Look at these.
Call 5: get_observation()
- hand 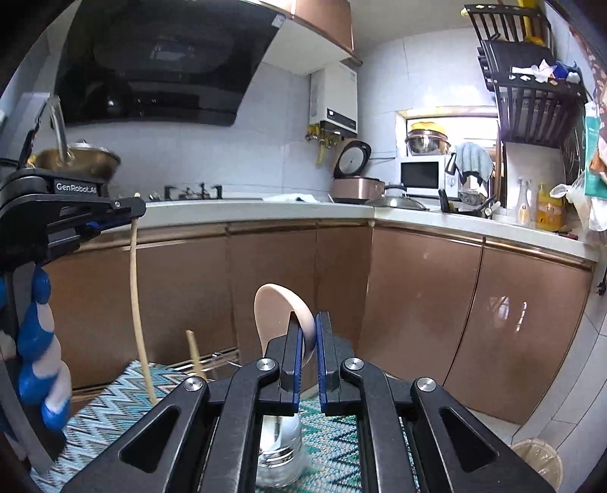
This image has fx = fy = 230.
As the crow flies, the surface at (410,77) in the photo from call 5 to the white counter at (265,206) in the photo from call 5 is 145.9 cm.
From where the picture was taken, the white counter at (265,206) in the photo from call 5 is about 56.1 cm away.
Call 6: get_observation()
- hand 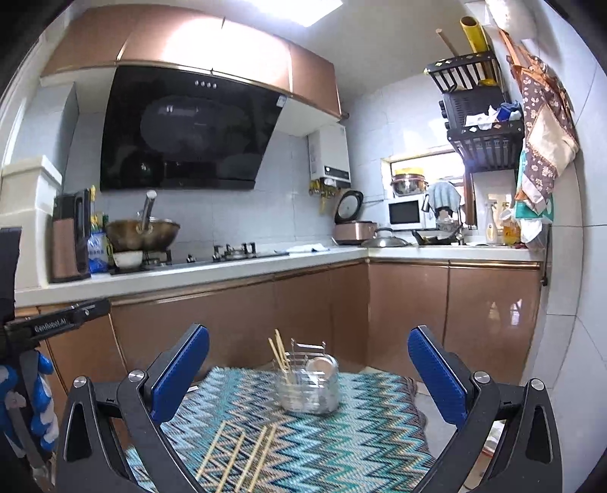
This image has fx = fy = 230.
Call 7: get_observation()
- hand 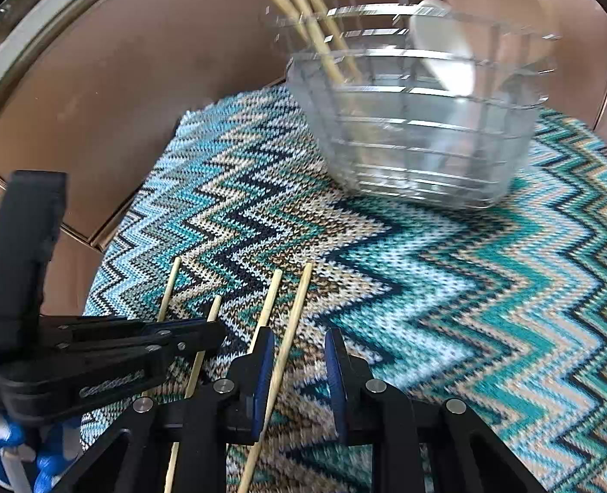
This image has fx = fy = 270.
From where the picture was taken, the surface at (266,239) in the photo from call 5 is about 59.1 cm away.
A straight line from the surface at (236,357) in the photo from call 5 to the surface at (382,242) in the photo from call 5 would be 67.2 cm long.
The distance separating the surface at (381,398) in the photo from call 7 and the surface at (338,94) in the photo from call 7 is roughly 12.7 cm.
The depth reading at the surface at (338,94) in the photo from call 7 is 11.4 cm.
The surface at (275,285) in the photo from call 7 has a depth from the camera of 17.3 cm.
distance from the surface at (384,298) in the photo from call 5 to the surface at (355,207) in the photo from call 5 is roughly 38.9 cm
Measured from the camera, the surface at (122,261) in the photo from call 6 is 56.6 cm away.
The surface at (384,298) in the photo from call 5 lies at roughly 91.6 cm from the camera.
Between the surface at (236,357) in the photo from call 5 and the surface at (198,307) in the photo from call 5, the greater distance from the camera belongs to the surface at (236,357) in the photo from call 5.
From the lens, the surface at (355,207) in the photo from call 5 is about 81.1 cm away.
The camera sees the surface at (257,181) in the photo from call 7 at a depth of 23.0 cm.
